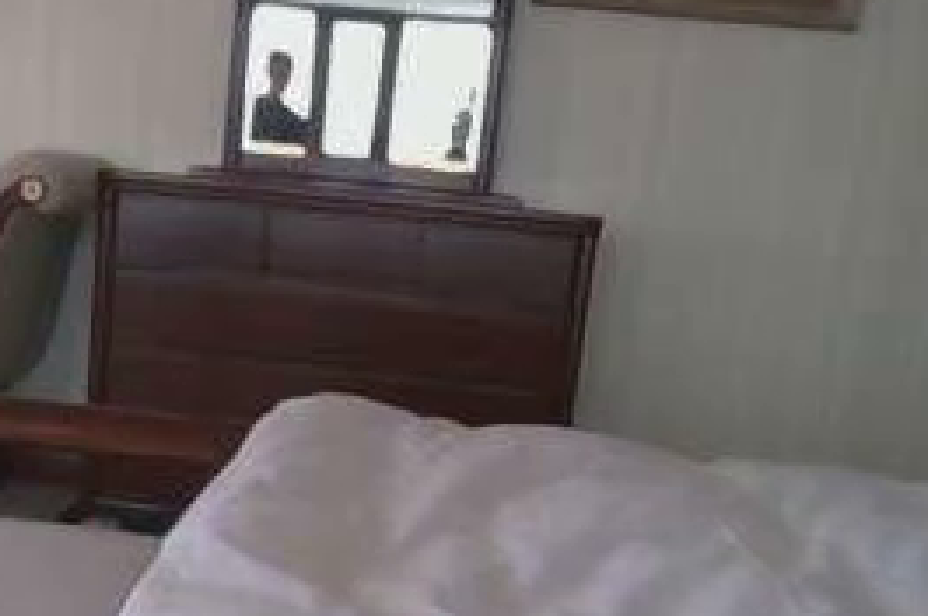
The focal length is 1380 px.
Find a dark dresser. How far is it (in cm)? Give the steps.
Location: (250, 288)
Opposite edges: (96, 279), (583, 333)
Size in the image = sqrt((583 - 96)^2 + (333 - 279)^2) = 490 px
Actual size ≈ 112.7 cm
Distance from the camera = focal length * actual size / size in the image = 1380 * 112.7 / 490 = 317.4 cm
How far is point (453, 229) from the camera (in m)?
3.12
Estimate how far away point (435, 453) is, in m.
1.49
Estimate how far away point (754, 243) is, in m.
3.51
